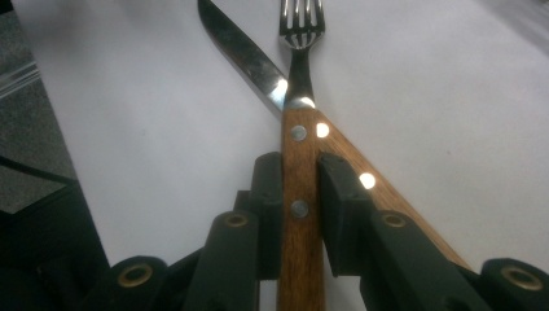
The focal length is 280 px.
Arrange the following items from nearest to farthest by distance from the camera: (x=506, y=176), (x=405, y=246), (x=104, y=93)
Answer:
(x=405, y=246)
(x=506, y=176)
(x=104, y=93)

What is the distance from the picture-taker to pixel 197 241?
0.114m

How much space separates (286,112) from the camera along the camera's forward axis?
100 mm

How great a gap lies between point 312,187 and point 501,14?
0.147m

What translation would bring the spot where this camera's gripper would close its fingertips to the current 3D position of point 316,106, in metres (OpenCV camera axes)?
(0.011, -0.029, 0.017)

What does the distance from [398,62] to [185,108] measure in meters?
0.107

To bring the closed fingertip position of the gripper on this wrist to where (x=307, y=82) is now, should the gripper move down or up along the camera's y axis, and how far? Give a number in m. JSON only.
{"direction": "up", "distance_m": 0.039}

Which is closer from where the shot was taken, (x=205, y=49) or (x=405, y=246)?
(x=405, y=246)

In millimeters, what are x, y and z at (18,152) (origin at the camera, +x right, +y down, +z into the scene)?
(-805, -10, 881)

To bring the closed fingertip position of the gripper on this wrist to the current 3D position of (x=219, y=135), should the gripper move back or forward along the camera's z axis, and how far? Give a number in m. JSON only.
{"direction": "forward", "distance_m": 0.018}

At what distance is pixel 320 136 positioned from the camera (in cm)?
9.5

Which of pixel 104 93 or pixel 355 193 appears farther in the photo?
pixel 104 93

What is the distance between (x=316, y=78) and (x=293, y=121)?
0.171 ft

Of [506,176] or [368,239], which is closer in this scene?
[368,239]

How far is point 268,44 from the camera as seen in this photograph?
0.148 metres

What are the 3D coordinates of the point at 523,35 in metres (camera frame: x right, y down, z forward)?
(0.124, -0.060, 0.140)

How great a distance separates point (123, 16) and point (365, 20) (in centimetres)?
13.7

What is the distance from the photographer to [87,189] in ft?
0.410

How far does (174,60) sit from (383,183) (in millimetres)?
120

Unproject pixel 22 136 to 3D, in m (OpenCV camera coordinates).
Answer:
(-0.808, -0.061, 0.898)

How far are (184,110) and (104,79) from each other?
0.165 ft

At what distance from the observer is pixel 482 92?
0.425 ft

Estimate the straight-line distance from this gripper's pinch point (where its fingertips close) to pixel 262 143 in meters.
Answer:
0.024

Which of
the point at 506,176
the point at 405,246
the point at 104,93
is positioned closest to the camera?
the point at 405,246

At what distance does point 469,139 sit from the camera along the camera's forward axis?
122mm

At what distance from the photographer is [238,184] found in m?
0.121

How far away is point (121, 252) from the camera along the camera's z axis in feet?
0.374
